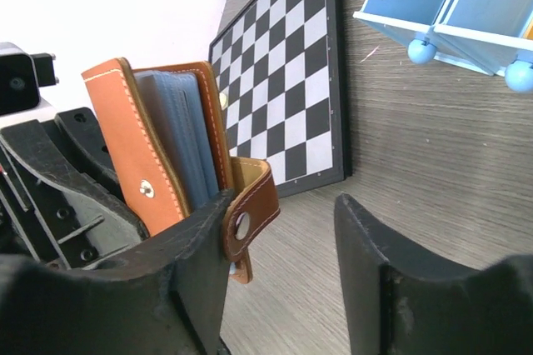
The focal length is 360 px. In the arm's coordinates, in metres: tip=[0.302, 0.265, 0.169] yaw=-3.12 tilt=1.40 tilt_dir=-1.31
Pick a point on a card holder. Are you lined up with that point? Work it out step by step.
Card holder: at (158, 202)
Spot straight below the gripper: (284, 199)
Offset right in the picture ≈ -0.036 m
Offset up in the picture ≈ -0.001 m
Picture right, in the arm's axes = (cos(yaw), sin(yaw)) = (cos(-3.12), sin(-3.12)) = (-1.000, -0.022)
Picture up, in the arm's axes = (-sin(yaw), cos(yaw)) = (0.022, -1.000)
Move = offset right * picture right + offset up * picture up = -0.036 * (-1.000, -0.022) + (-0.001) * (0.022, -1.000) = (0.036, 0.002) m
Goal = tip + move = (0.302, 0.265) + (0.036, 0.002) = (0.338, 0.267) m
Distance to move = sqrt(0.036^2 + 0.002^2) = 0.036 m
Lined up (within 0.02 m)? 0.036 >= 0.02, so no
